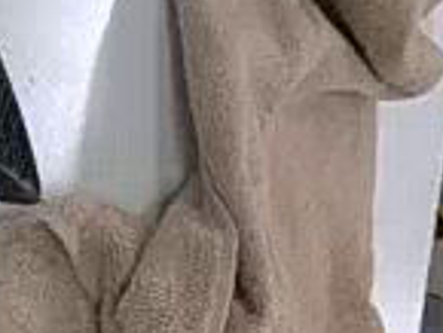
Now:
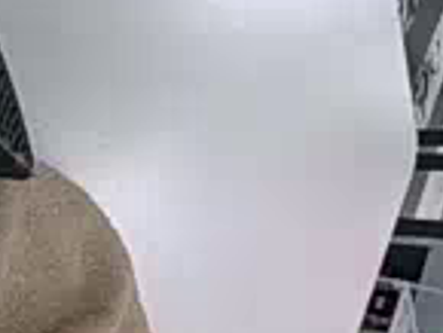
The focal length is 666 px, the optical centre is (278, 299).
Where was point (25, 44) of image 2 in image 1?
out of view
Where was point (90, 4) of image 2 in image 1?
out of view
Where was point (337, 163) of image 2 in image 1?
out of view
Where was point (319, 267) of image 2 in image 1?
out of view
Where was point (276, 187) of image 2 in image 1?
out of view
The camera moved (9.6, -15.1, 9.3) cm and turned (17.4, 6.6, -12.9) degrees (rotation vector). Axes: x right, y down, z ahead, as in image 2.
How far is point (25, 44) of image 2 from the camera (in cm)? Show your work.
In image 1: out of view, so can't triangulate
Depth ≈ 27.2 cm
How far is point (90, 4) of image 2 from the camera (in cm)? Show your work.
In image 1: out of view, so can't triangulate
Depth ≈ 30.0 cm
